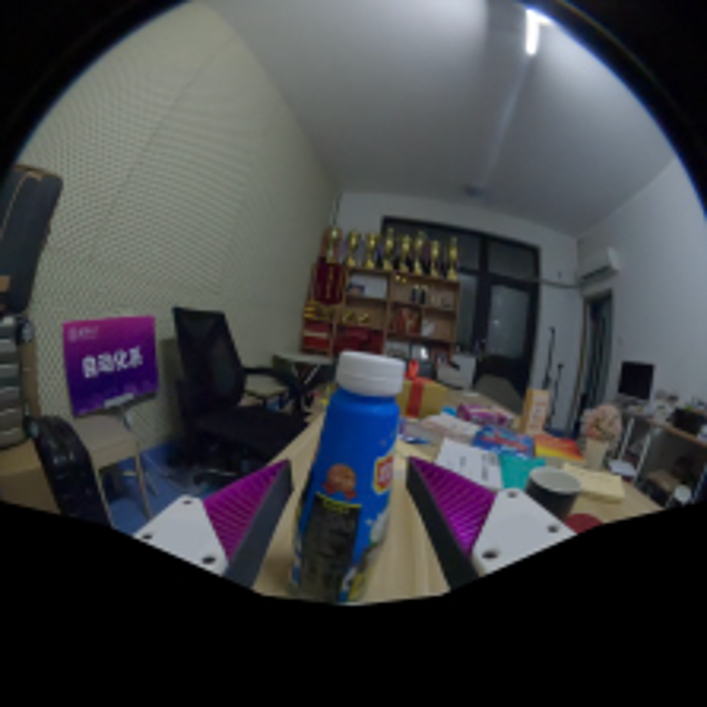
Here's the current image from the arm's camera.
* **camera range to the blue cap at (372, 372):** 5.5 inches
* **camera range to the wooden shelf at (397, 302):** 131.7 inches
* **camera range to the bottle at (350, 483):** 5.3 inches
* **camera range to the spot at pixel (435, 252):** 127.9 inches
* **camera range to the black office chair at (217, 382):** 53.9 inches
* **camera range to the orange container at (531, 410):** 29.2 inches
